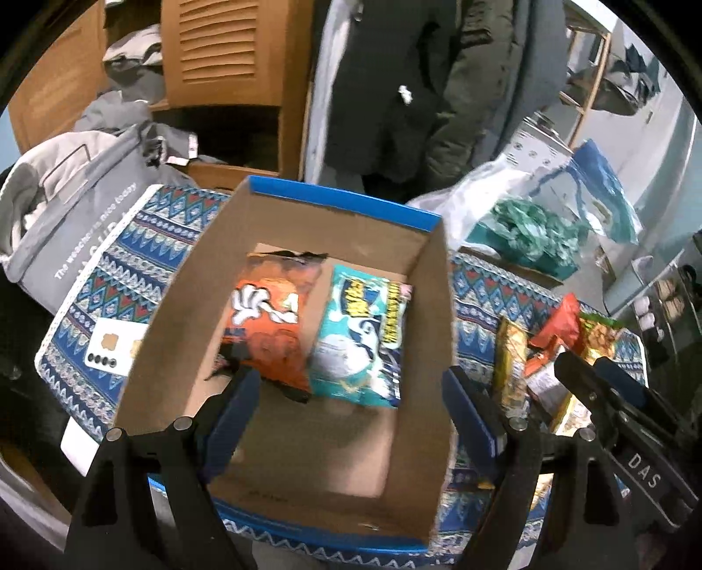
Which of the teal snack bag at column 364, row 342 and the orange snack bag at column 268, row 325 is the camera farther from?
The teal snack bag.

Find the distance between the cardboard box at column 334, row 228 and the camera.
311 mm.

Quick one: depth of the surface at column 415, row 215?
275 mm.

